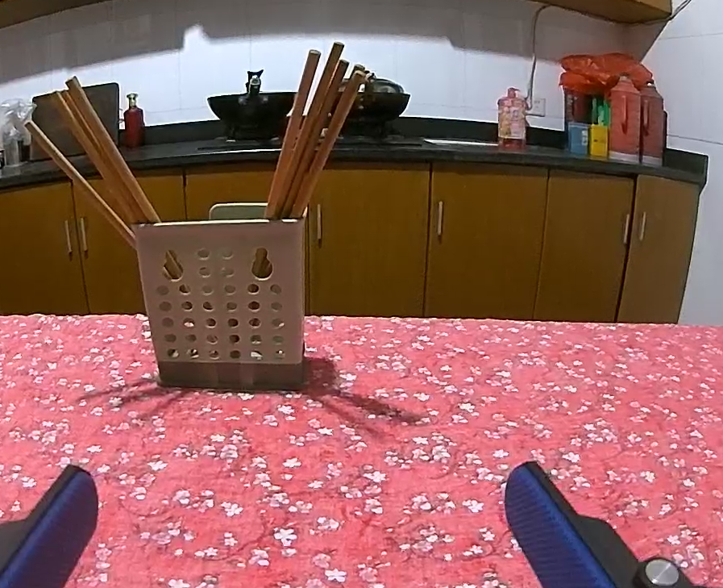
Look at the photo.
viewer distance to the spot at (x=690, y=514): 25.7 cm
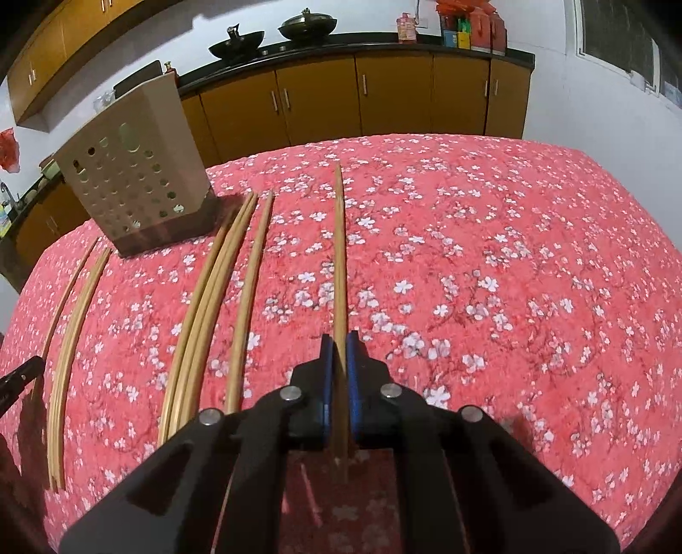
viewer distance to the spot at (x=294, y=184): 24.1 cm
